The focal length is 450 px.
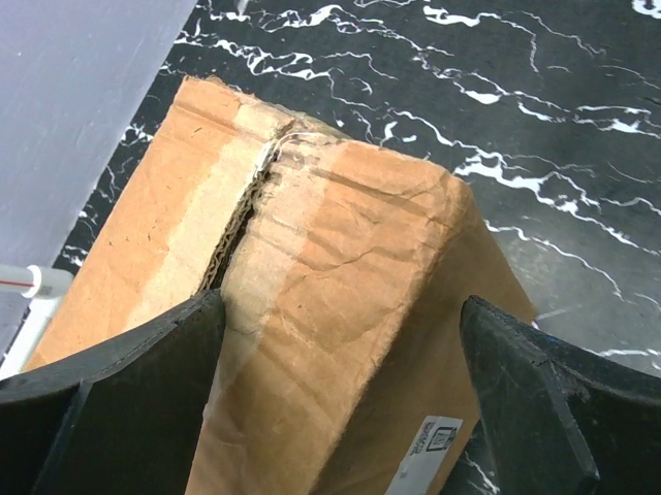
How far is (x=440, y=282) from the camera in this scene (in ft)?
0.402

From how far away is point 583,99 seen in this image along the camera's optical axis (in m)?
0.309

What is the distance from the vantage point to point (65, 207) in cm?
51.2

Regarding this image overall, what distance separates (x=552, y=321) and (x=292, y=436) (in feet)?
0.751

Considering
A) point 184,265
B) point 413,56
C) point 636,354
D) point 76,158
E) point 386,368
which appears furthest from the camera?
point 76,158

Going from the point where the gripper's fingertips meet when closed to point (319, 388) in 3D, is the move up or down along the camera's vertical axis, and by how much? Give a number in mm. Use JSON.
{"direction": "down", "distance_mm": 19}

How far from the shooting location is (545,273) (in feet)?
0.970

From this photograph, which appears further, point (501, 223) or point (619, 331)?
point (501, 223)

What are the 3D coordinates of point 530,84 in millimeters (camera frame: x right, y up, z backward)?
(150, 123, -328)

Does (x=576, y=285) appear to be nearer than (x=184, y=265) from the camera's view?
No

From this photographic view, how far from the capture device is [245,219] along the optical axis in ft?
0.493

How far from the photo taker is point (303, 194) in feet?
0.463

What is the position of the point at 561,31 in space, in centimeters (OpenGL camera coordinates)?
(17.4, 16.2, -32.6)

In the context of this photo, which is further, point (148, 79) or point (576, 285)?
point (148, 79)

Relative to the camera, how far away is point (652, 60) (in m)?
0.295

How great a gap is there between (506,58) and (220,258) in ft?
0.983

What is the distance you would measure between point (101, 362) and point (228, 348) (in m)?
0.055

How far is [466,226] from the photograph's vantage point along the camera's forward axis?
121 millimetres

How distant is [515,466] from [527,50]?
12.93 inches

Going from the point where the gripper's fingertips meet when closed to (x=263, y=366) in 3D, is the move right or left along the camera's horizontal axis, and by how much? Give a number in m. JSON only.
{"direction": "left", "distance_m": 0.023}

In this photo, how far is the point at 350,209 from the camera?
13.2 cm

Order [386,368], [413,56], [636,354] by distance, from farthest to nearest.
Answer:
[413,56] → [636,354] → [386,368]

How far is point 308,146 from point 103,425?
0.098 m

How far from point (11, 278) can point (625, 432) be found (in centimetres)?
51.0

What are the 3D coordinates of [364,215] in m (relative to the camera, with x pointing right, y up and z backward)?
(0.010, 0.009, -0.129)

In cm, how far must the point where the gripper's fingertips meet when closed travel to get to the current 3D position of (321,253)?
2.5

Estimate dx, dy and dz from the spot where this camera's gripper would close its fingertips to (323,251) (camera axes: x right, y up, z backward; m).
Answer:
(-0.006, 0.018, 0.016)
